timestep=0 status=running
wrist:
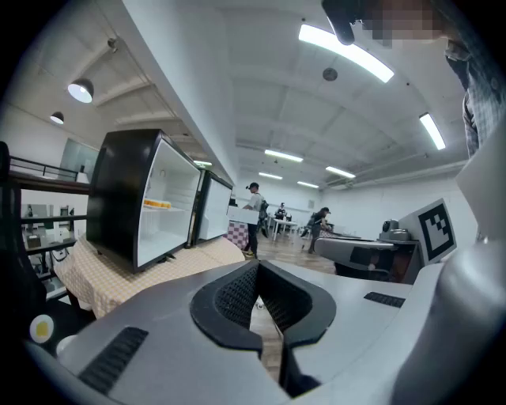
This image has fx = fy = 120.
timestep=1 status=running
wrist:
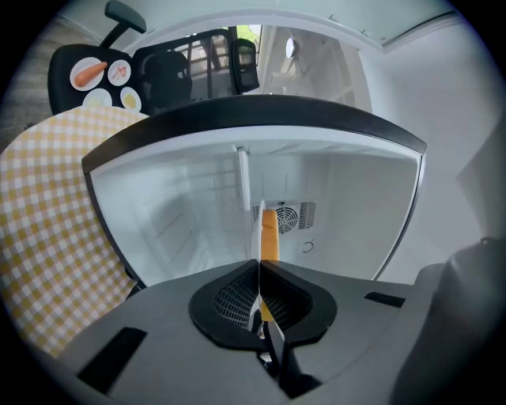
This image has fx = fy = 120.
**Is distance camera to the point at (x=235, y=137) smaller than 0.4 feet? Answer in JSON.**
{"answer": true}

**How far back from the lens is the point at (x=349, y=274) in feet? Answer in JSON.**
{"answer_ft": 0.7}

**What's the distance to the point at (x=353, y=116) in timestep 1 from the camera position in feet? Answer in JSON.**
{"answer_ft": 0.2}

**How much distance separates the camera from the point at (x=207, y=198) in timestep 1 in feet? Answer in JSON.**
{"answer_ft": 1.0}

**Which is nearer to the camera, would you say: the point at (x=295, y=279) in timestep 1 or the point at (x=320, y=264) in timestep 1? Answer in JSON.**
{"answer": "point at (x=295, y=279) in timestep 1"}

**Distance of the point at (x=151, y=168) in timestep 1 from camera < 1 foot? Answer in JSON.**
{"answer": true}

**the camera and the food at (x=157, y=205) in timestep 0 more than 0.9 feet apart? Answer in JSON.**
{"answer": true}

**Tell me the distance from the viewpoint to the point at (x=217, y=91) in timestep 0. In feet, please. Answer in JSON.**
{"answer_ft": 5.9}

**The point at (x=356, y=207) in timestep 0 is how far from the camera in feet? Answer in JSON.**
{"answer_ft": 14.5}

